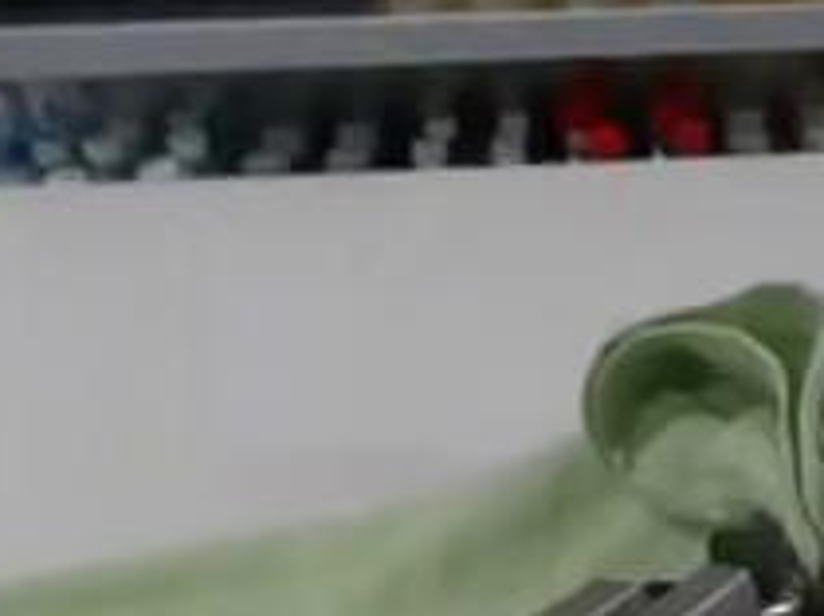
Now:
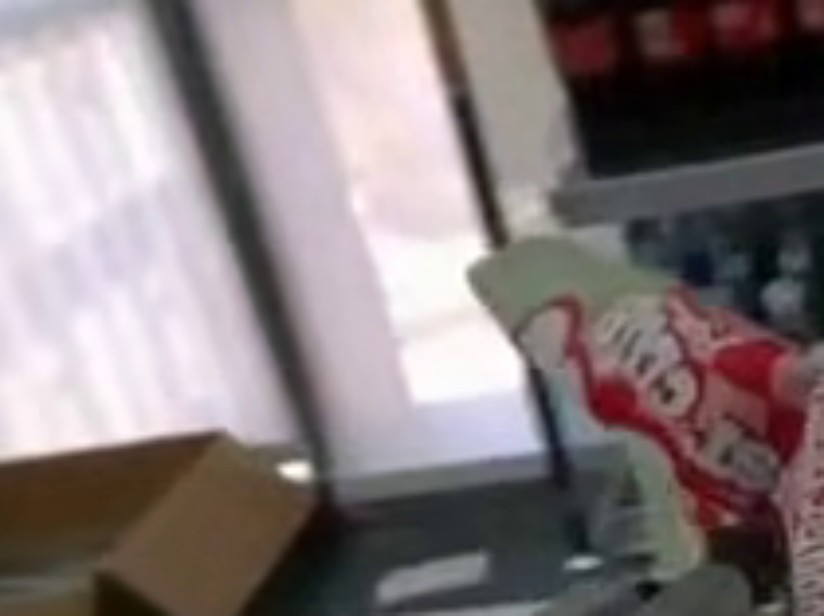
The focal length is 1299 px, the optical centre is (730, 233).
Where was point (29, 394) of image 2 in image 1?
out of view
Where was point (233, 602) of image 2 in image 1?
out of view
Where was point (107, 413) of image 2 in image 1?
out of view
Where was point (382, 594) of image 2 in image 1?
out of view
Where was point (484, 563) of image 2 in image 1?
out of view
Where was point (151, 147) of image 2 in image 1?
out of view
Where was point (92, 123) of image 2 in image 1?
out of view
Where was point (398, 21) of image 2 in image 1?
out of view
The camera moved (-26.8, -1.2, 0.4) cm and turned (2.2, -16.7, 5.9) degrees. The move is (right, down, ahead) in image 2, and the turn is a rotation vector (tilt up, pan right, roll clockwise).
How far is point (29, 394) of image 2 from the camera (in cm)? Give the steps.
In image 1: out of view, so can't triangulate
Depth ≈ 214.5 cm
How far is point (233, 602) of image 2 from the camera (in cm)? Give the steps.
In image 1: out of view, so can't triangulate
Depth ≈ 183.5 cm
